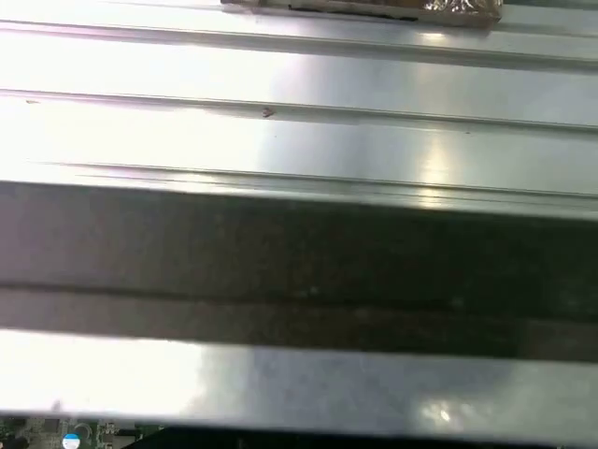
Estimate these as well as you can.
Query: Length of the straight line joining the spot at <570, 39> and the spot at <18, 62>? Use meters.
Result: approx. 0.317 meters
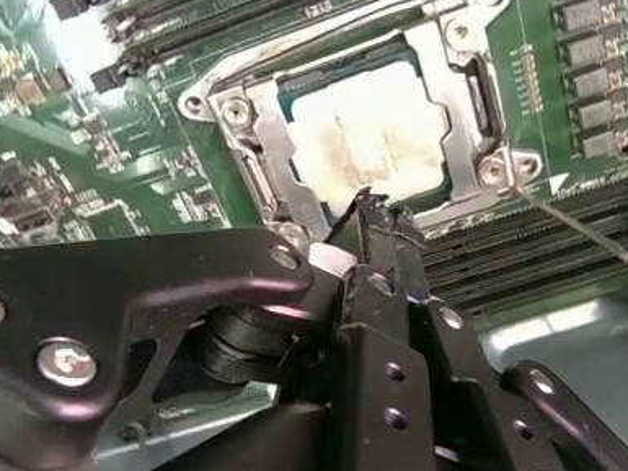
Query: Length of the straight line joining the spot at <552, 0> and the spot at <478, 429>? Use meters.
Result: approx. 0.143 meters
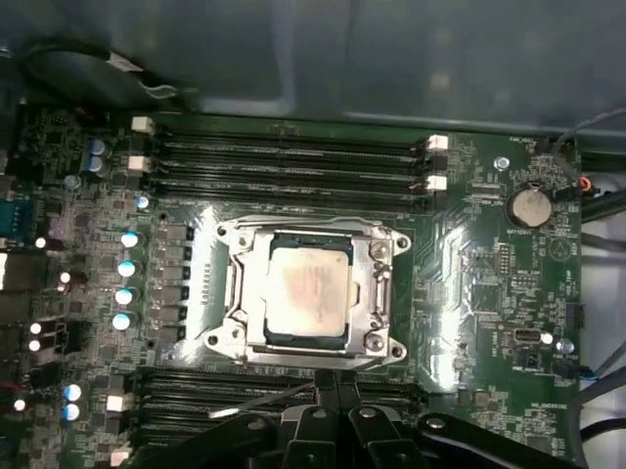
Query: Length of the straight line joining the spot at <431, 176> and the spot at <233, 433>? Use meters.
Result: approx. 0.145 meters
